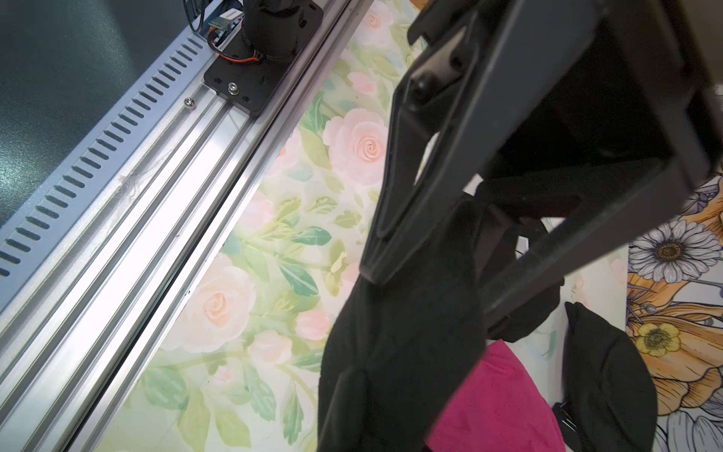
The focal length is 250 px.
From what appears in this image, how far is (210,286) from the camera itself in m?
0.268

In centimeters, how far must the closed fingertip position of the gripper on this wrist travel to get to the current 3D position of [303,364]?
21.4

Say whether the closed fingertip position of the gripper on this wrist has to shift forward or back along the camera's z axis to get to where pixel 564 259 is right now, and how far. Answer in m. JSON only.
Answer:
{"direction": "back", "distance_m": 0.021}

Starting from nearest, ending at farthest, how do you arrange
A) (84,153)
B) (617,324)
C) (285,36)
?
(84,153) < (285,36) < (617,324)

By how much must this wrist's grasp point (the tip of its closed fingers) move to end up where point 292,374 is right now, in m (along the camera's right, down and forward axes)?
(-0.070, 0.091, 0.183)

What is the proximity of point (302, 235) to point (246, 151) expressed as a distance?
117 mm

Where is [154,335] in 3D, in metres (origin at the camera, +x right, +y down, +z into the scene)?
(-0.195, 0.090, 0.245)

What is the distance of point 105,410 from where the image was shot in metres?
0.224

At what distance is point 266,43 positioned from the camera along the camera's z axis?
0.986ft

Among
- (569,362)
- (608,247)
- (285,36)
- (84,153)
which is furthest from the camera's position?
(569,362)

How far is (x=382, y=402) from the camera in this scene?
0.259 feet

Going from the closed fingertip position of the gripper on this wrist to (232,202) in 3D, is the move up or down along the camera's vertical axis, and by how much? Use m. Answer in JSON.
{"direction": "up", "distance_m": 0.087}

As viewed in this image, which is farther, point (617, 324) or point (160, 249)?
point (617, 324)

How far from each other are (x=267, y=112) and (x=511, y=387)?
0.438m

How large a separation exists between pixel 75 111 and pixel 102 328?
203 mm

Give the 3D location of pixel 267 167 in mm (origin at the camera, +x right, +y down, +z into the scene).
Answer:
(-108, -79, 311)

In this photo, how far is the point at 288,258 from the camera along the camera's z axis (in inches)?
11.77

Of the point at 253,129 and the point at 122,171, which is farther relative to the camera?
the point at 253,129

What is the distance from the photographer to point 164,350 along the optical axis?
0.245 meters

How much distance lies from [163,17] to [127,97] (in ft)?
0.356

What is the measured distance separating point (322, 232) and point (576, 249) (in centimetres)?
26.8

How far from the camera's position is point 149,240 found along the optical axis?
0.257 meters

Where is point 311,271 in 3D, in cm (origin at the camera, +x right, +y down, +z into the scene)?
(-5.2, 4.0, 30.6)

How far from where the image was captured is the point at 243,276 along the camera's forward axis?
279mm

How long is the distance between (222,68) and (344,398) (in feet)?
1.180

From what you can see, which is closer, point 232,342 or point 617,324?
point 232,342

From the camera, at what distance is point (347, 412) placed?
69 millimetres
